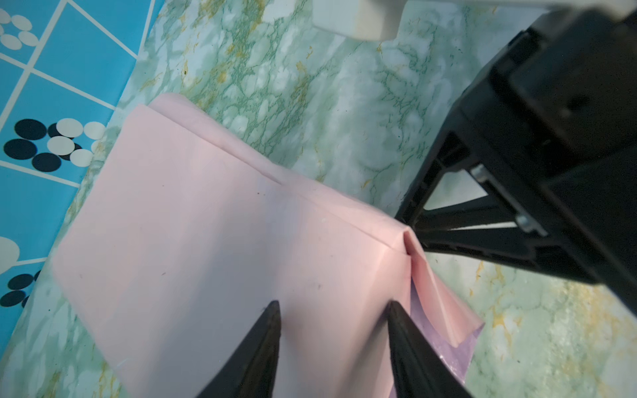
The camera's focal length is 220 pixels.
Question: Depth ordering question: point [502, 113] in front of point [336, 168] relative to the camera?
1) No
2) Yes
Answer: 2

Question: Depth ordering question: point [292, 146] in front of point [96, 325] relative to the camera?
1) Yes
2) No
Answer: 2

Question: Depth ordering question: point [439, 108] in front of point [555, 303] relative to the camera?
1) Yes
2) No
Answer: 2

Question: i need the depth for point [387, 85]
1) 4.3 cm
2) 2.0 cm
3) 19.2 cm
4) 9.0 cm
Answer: 3

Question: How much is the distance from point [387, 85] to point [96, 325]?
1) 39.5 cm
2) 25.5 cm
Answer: 2

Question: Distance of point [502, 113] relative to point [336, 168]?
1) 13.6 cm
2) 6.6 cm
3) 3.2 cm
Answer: 1

